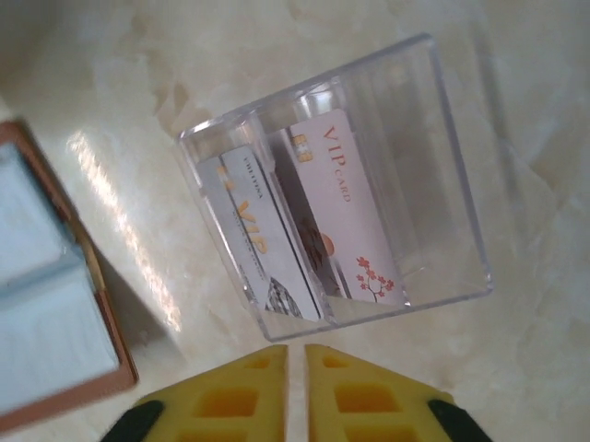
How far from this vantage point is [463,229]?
20.4 cm

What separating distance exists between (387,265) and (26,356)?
8.20 inches

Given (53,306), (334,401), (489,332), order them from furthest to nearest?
(489,332) > (53,306) > (334,401)

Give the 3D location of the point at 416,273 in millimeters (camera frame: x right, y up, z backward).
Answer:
(70, -29, -211)

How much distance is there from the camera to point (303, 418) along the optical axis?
239mm

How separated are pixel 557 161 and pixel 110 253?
0.253 m

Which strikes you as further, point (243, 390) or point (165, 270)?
point (165, 270)

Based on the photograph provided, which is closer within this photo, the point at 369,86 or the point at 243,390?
the point at 243,390

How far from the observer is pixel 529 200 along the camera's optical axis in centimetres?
19.9

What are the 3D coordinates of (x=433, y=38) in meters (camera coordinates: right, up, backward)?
(0.068, 0.092, -0.177)

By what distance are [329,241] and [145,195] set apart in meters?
0.106

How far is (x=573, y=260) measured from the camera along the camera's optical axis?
0.685 ft

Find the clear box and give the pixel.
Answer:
(454, 166)

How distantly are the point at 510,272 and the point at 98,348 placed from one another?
23.9cm

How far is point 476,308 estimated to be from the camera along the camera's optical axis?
217mm

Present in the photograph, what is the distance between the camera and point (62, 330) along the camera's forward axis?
202 mm

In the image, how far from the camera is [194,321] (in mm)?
219

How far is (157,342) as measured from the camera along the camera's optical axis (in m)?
0.222
